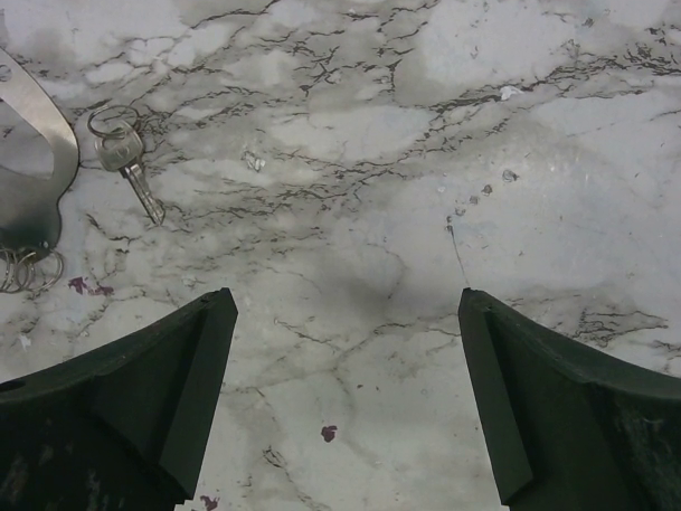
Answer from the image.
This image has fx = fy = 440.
Compared with the jaws, the key at [120, 155] is off to the left.
The z-distance from the camera to the key at [120, 155] is 0.22 meters.
